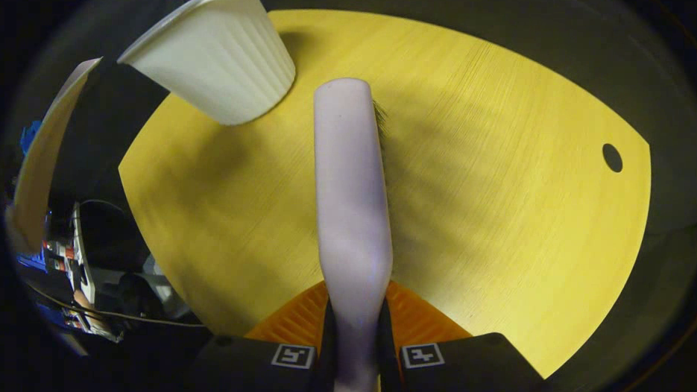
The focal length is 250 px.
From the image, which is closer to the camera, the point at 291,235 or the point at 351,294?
the point at 351,294

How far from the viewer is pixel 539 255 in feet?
0.529

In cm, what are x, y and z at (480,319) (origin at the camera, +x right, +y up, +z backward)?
(11.8, -12.7, -16.4)

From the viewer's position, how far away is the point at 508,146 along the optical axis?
195 millimetres

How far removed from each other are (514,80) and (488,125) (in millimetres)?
100

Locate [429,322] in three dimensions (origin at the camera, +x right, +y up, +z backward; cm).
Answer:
(3.7, -6.6, -9.0)

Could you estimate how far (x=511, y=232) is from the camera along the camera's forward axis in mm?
176

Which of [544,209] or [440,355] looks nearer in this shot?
[440,355]

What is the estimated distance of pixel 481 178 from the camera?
19.5 cm

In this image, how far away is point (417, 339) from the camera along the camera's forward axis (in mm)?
78

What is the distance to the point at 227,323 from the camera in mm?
222

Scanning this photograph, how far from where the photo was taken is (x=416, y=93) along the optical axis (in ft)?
0.746

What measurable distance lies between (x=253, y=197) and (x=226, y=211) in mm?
43

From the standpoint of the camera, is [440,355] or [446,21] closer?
[440,355]

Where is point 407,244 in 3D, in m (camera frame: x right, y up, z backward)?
(0.050, -0.047, -0.197)

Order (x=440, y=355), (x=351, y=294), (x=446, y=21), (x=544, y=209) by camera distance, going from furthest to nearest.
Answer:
(x=446, y=21) > (x=544, y=209) > (x=351, y=294) > (x=440, y=355)

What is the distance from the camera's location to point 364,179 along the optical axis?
0.333ft

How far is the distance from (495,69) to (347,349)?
0.341 m

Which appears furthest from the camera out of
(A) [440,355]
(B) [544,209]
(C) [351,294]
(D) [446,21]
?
(D) [446,21]

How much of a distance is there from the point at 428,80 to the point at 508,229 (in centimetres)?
19.6

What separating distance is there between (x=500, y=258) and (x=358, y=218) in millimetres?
158

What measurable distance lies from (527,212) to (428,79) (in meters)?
0.190

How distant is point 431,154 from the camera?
0.696 feet
